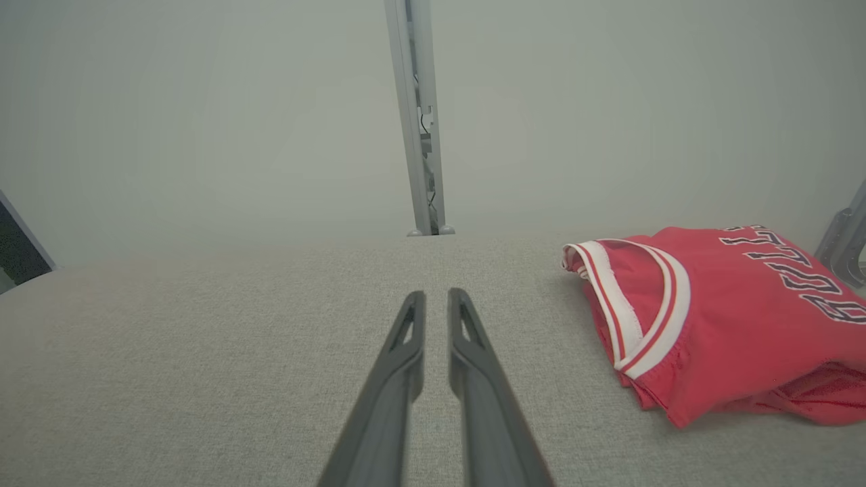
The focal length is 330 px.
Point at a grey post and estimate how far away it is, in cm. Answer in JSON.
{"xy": [413, 137], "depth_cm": 68.6}
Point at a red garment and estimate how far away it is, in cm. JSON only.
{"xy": [717, 325], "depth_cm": 21.4}
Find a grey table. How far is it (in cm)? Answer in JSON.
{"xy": [169, 351], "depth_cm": 30.4}
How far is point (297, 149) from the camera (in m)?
0.697
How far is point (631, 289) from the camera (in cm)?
27.0
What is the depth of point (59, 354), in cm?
31.9
